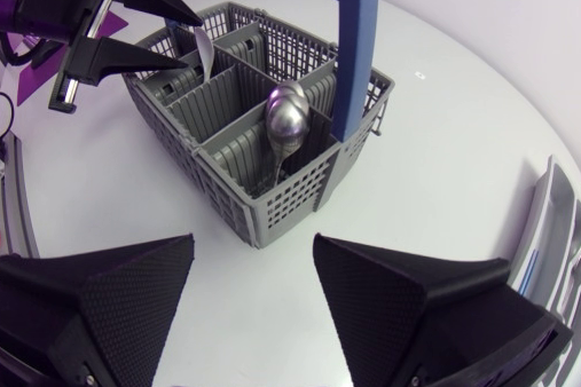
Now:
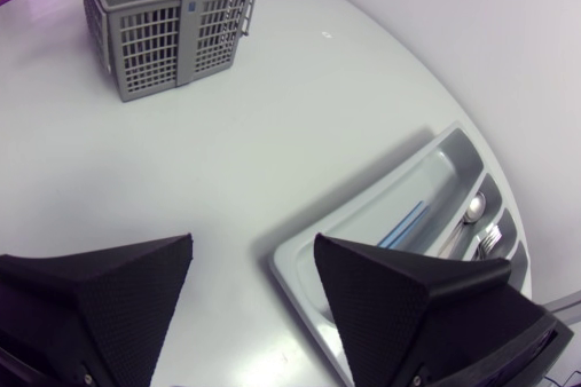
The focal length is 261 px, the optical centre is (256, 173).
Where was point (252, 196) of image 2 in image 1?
hidden
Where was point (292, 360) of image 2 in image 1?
out of view
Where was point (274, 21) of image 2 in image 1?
hidden
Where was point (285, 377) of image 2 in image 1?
out of view
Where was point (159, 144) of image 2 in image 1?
hidden
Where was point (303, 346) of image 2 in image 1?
out of view
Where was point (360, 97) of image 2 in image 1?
[477, 156]
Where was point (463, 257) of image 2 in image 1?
[561, 288]
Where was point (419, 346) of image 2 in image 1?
on the gripper
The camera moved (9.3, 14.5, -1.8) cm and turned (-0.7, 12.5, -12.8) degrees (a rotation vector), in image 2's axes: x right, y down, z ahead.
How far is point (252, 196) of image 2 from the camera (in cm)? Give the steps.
Same point in image 1: hidden, so can't triangulate
Estimated depth ≈ 23.5 cm
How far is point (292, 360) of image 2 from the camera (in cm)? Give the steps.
Same point in image 1: out of view, so can't triangulate
Estimated depth ≈ 17.2 cm
